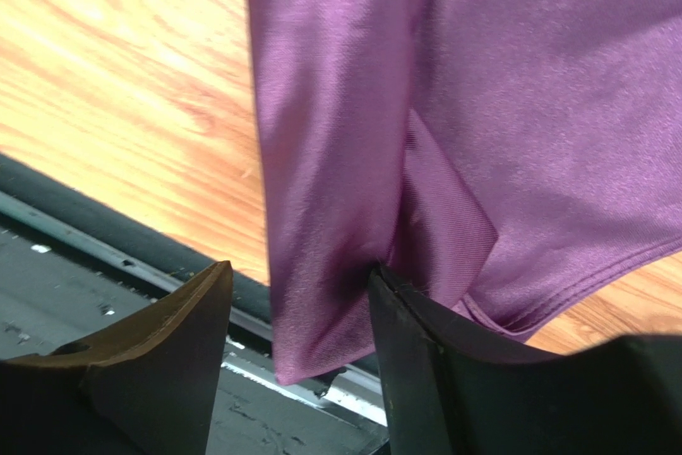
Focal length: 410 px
Sideways distance, fingertips to the black rail at (43, 227)?
A) right: 123mm
B) left: 123mm
-> B) left: 123mm
Determine the axial distance between the fingertips and the napkin at (517, 142).
A) 14mm
B) 30mm
C) 63mm
-> B) 30mm
How far laterally do the gripper fingers have to travel to be aligned with the napkin at (517, 142)?
A) left: 76mm
B) right: 76mm
-> B) right: 76mm
